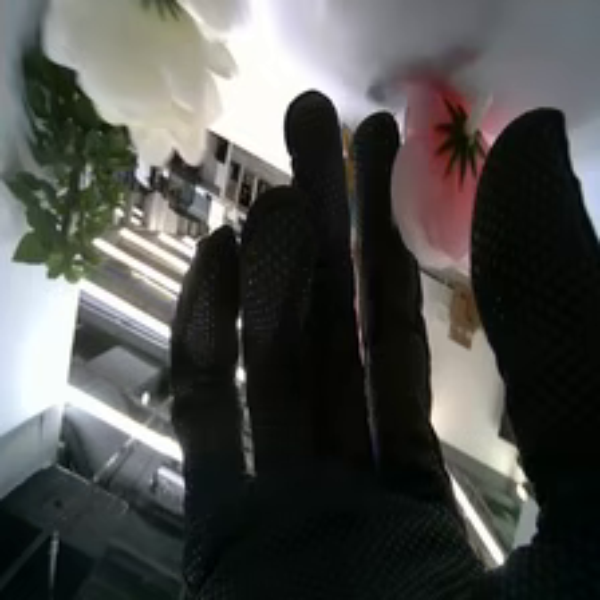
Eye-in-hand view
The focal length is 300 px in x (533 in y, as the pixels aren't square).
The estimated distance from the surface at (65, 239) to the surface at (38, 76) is 72 cm.
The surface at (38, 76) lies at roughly 228 cm from the camera.
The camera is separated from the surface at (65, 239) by 256 cm.
